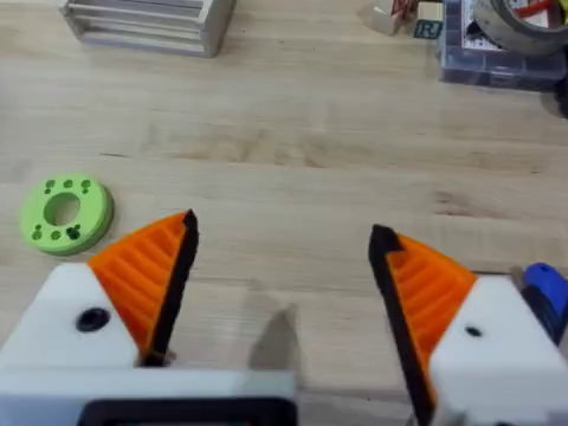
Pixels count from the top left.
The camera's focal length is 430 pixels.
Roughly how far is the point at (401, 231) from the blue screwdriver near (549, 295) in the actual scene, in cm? About 14 centimeters
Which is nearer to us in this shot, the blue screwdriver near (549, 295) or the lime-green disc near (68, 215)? The blue screwdriver
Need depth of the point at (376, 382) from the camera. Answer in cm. About 38 centimeters
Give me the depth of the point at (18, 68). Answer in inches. About 21 inches
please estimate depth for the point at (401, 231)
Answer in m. About 0.44 meters
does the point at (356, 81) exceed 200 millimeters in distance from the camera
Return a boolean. True
